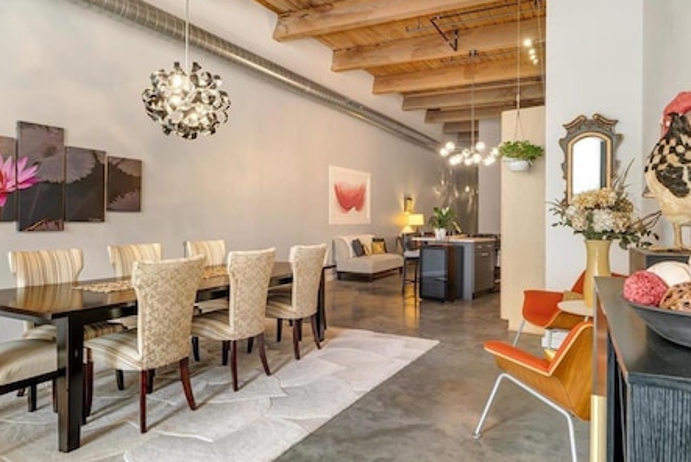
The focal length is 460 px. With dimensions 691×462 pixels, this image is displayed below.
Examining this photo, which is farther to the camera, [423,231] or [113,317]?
[423,231]

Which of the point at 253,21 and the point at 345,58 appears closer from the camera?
the point at 253,21

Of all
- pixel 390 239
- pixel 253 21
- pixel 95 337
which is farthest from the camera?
pixel 390 239

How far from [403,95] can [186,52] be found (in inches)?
273

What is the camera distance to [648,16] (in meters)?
3.59

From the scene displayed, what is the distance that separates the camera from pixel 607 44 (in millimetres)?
3928

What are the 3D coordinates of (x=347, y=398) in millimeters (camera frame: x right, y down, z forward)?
(15, 1143, 3184)

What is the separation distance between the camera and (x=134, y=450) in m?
2.48

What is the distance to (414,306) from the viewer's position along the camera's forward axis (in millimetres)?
6414

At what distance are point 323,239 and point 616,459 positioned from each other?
791cm

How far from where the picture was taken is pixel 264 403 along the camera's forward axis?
3101 mm

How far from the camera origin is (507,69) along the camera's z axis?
8.14 m

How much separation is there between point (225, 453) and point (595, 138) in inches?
147

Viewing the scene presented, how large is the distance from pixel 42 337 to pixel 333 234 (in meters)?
6.32

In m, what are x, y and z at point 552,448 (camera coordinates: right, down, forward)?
(1.12, 1.17, 2.49)

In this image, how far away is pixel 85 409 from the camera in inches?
113

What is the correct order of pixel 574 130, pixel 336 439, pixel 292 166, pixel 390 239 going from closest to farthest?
pixel 336 439
pixel 574 130
pixel 292 166
pixel 390 239

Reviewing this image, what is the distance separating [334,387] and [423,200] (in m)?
10.1

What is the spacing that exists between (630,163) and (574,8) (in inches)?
60.0

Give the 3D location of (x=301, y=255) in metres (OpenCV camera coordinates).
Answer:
(-0.37, 0.20, 3.93)

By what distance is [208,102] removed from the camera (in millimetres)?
3981

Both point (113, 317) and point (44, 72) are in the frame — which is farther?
point (44, 72)

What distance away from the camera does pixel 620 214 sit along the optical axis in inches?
96.5
